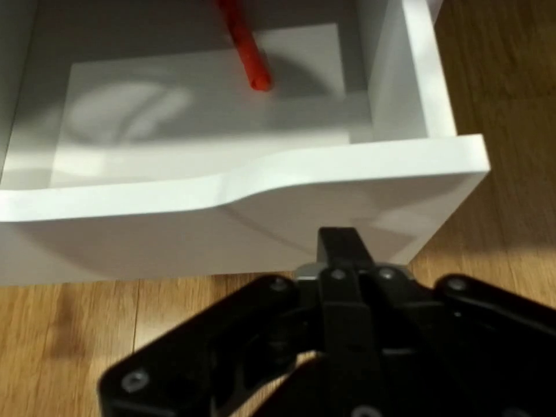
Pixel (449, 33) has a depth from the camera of 780 millimeters.
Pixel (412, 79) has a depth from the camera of 204 millimeters.
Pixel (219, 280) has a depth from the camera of 637 millimeters.
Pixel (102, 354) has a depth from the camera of 609 millimeters.
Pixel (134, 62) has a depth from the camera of 359 millimeters.
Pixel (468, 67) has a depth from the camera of 751 millimeters.
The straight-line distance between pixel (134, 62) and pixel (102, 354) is 441 millimeters.
